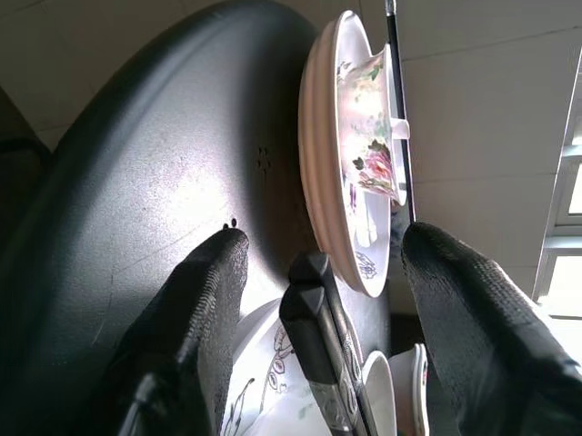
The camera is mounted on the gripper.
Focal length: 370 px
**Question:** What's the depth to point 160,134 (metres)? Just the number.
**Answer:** 0.134

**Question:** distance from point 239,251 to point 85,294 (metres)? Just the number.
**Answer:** 0.044

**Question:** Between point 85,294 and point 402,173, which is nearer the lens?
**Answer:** point 85,294

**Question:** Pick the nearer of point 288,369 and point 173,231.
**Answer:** point 173,231

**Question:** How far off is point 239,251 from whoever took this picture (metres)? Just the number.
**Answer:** 0.101

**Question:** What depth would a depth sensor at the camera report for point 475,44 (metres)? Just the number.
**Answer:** 0.440

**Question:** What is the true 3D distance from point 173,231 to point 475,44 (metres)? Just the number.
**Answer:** 0.452

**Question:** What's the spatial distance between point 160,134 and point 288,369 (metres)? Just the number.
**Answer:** 0.141

